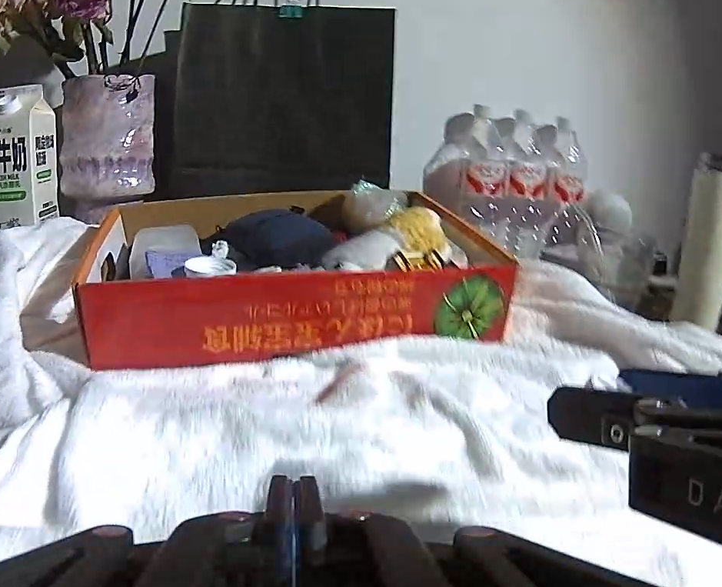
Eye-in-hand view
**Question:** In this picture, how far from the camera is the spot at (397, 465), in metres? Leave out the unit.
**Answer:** 0.273

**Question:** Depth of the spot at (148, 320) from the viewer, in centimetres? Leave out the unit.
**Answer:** 36.6

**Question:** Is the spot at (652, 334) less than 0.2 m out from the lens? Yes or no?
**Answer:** No

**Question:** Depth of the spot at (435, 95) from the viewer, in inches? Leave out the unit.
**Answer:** 29.0

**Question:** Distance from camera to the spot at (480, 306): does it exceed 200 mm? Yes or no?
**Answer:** Yes

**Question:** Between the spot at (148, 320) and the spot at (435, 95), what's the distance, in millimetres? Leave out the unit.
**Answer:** 527

